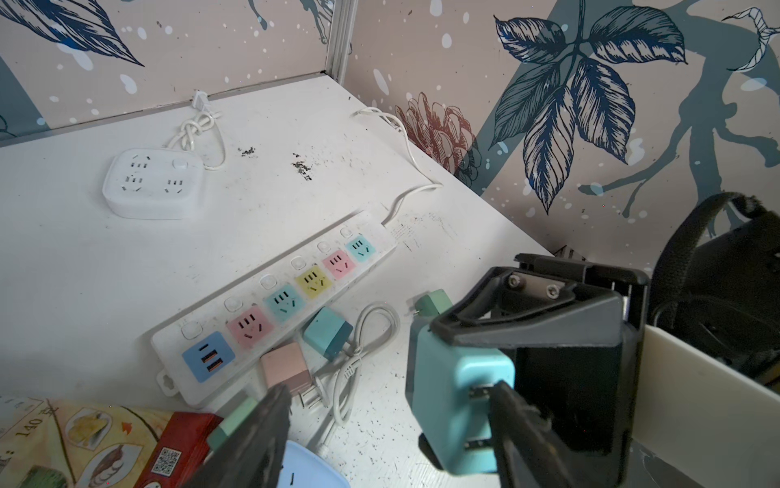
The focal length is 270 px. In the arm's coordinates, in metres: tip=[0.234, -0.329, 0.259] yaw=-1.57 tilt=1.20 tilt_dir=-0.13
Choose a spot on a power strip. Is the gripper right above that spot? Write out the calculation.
Power strip: at (212, 344)
Going straight down, the gripper lands at: (311, 455)
Gap right in the picture ≈ -0.111 m
Gap up in the picture ≈ 0.081 m
Picture right, in the arm's axes = (cos(yaw), sin(yaw)) = (cos(-1.57), sin(-1.57)) = (0.001, -1.000)
Picture up, in the arm's axes = (-sin(yaw), cos(yaw)) = (1.000, 0.001)
Move = gap right × picture right + gap up × picture up = -0.111 × (0.001, -1.000) + 0.081 × (1.000, 0.001) = (0.081, 0.111) m
Goal = tip + move = (0.234, -0.329) + (0.081, 0.111) = (0.315, -0.218) m
Distance to move = √(0.081² + 0.111²) = 0.137 m
Lined up (within 0.02 m)? 0.137 ≥ 0.02, so no
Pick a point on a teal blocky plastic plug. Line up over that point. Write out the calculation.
Teal blocky plastic plug: at (329, 331)
Going straight down, the gripper lands at: (311, 455)
Gap right in the picture ≈ 0.002 m
Gap up in the picture ≈ 0.109 m
Picture right, in the arm's axes = (cos(yaw), sin(yaw)) = (cos(-1.57), sin(-1.57)) = (0.001, -1.000)
Picture up, in the arm's axes = (-sin(yaw), cos(yaw)) = (1.000, 0.001)
Move = gap right × picture right + gap up × picture up = 0.002 × (0.001, -1.000) + 0.109 × (1.000, 0.001) = (0.109, -0.002) m
Goal = tip + move = (0.234, -0.329) + (0.109, -0.002) = (0.343, -0.331) m
Distance to move = √(0.109² + (-0.002)²) = 0.109 m
Already lined up (within 0.02 m)? 0.109 ≥ 0.02, so no
